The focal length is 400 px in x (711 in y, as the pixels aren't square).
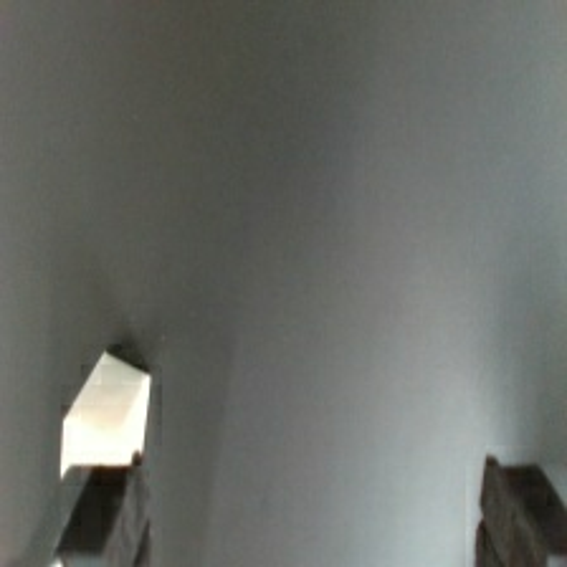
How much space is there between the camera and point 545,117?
0.469 ft

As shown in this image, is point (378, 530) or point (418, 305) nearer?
point (418, 305)

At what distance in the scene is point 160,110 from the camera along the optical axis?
0.151 m

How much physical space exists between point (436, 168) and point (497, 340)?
0.048 m

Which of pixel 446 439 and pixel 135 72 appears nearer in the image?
pixel 135 72

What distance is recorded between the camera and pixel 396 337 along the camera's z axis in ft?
0.536

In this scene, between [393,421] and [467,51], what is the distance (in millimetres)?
86

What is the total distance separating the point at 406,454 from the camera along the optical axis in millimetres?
174

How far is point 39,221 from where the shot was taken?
0.163m

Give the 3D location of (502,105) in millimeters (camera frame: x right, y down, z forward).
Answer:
(76, -35, 143)

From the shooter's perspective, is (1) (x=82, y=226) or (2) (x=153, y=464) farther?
(2) (x=153, y=464)

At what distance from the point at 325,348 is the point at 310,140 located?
0.049 metres

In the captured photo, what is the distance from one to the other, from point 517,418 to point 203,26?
153 mm

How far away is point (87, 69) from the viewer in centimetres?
15.0

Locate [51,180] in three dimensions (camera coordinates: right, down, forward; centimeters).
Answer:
(-9.3, -2.2, 15.9)

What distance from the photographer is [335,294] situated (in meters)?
0.161

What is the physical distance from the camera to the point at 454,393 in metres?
0.167

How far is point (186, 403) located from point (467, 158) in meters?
0.127

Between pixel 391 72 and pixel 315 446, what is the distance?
9.3cm

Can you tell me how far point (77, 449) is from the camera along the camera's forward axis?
14.7 cm

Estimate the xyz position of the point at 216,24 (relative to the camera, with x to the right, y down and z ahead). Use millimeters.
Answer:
(-26, -51, 144)
